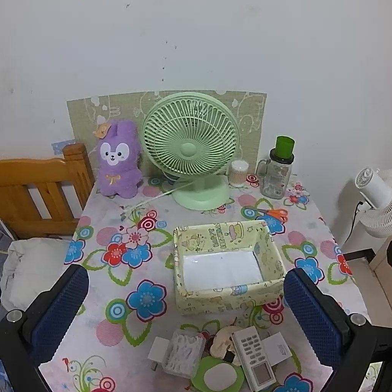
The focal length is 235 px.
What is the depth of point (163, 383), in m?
0.32
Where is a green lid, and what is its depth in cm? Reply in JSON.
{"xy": [284, 147], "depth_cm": 58.4}
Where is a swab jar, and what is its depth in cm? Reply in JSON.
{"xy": [238, 174], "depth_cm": 70.0}
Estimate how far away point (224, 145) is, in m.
0.48
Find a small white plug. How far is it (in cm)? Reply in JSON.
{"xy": [158, 350], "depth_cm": 33.4}
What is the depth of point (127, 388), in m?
0.30
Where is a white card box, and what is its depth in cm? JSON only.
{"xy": [276, 348], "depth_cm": 33.3}
